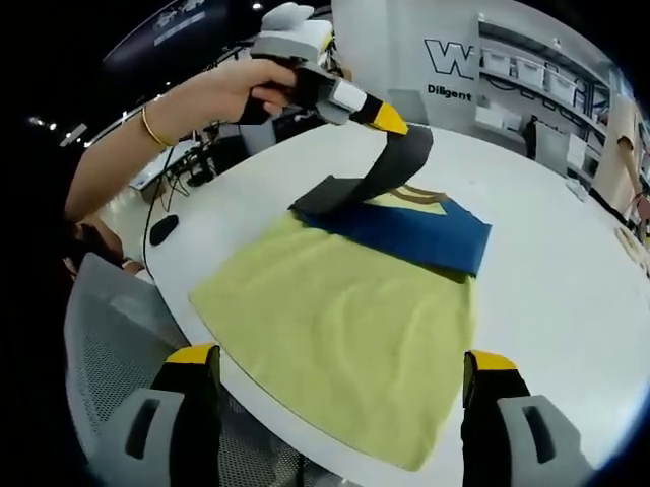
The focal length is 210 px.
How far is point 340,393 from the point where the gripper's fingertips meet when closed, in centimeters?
9.3

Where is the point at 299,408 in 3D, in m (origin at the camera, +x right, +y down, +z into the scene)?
(-0.037, 0.151, 0.167)

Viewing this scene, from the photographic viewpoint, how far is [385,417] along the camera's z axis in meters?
0.153

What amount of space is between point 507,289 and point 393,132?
256 millimetres

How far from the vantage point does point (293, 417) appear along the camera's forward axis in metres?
0.160

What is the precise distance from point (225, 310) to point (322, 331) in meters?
0.135

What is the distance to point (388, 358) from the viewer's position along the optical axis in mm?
195

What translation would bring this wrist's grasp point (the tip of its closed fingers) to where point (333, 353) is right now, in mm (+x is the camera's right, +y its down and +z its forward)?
(-14, 48, 78)

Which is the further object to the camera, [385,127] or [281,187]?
[281,187]

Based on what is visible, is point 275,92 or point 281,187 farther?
point 281,187

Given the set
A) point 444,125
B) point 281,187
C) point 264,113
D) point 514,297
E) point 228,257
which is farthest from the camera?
point 444,125

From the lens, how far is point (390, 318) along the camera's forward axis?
227mm

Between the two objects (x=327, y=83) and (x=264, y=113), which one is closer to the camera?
(x=327, y=83)

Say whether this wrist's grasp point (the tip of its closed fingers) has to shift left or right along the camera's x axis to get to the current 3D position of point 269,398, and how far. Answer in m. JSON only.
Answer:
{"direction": "left", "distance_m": 0.080}

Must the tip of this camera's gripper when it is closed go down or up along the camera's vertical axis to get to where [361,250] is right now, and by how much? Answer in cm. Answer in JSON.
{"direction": "up", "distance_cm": 6.1}

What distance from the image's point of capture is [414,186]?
1.390 feet

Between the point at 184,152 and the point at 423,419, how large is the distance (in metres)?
0.838

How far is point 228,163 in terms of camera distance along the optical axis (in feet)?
7.226

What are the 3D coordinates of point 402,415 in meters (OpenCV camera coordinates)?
(0.062, 0.152, 0.152)

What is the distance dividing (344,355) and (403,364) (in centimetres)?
6.1

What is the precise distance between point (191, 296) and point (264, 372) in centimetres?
17.7

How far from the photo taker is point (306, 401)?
0.563ft

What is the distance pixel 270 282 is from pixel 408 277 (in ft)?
0.596

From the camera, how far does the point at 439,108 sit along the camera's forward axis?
1.864 metres

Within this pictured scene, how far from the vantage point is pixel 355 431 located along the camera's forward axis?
14.6 cm

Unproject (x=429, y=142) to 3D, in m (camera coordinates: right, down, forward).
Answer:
(0.112, -0.135, 0.216)

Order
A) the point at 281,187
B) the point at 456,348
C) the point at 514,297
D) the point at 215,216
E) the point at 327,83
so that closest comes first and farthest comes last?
the point at 327,83, the point at 456,348, the point at 514,297, the point at 215,216, the point at 281,187
